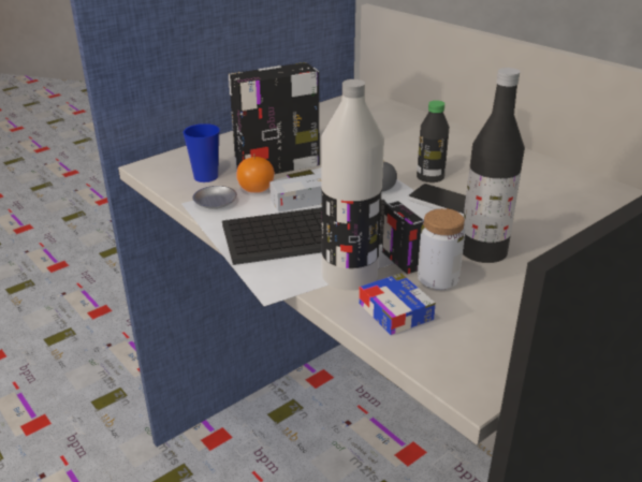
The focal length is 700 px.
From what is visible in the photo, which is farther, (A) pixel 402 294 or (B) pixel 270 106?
(B) pixel 270 106

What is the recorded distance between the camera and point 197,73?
153.6 centimetres

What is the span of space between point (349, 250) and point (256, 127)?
42.1 cm

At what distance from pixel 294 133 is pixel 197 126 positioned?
195 millimetres

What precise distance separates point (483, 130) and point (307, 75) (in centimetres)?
41.5

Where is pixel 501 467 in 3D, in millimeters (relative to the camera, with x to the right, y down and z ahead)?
(206, 259, 810)

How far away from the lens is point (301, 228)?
119.1cm

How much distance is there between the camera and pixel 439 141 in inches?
52.07

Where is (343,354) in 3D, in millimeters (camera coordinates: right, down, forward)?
(71, 370, 2275)

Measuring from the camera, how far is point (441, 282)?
105.4cm

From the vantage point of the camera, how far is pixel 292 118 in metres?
1.359

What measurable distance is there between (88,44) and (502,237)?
86.6cm

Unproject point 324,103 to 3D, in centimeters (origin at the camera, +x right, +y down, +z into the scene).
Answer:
(0.9, -34.2, 173.8)

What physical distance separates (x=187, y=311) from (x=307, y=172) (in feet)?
1.987

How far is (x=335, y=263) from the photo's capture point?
104.8 cm

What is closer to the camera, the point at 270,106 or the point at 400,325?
the point at 400,325

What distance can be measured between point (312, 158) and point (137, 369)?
1.134 meters

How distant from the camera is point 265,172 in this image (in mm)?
1301

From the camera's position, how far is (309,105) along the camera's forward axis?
53.54 inches

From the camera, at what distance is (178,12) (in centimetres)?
144.6
